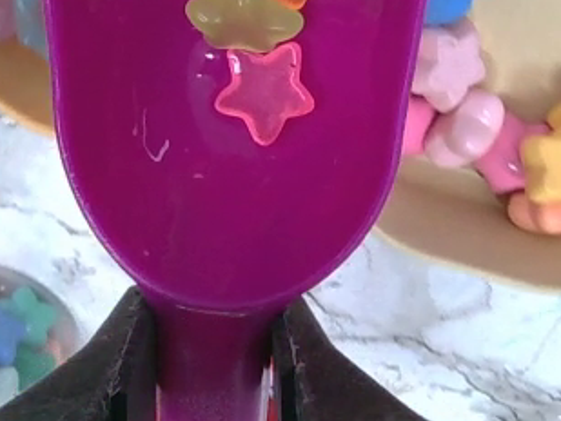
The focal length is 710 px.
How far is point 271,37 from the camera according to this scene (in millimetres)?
122

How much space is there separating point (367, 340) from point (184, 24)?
0.560ft

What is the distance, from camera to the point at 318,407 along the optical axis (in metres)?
0.088

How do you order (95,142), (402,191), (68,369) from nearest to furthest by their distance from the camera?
(68,369), (95,142), (402,191)

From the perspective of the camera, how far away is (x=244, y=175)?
13.3 cm

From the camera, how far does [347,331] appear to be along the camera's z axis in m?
0.263

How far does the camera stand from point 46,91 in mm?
186

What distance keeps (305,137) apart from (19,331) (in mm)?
164

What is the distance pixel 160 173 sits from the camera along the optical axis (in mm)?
133

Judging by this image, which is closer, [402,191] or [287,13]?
[287,13]

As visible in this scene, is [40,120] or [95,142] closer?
[95,142]

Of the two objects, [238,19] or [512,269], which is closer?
[238,19]

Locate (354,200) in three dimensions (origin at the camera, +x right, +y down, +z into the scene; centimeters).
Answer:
(1.3, -0.2, 13.0)

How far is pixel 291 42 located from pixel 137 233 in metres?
0.044

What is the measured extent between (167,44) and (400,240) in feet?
0.295

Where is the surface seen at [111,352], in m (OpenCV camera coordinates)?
(-0.026, 0.022, 0.108)

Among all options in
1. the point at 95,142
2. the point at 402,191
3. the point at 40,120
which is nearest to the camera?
the point at 95,142

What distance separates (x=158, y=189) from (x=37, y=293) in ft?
0.508

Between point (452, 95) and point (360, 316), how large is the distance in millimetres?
100

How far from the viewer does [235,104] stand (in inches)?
5.07

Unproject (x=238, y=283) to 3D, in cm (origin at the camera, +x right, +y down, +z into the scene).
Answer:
(-0.8, 1.3, 12.9)

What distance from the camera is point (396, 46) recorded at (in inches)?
4.70

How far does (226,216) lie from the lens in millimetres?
133
